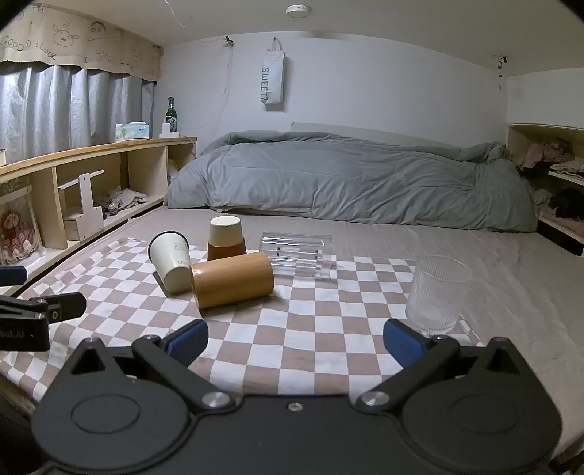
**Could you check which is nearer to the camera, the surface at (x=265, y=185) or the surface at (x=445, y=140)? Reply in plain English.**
The surface at (x=265, y=185) is closer to the camera.

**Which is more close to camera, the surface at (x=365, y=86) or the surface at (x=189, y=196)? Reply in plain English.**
Pretty sure it's the surface at (x=189, y=196).

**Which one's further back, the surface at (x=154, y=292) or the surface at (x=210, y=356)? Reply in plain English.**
The surface at (x=154, y=292), it's more distant.

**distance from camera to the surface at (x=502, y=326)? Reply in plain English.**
I'd estimate 461 mm.

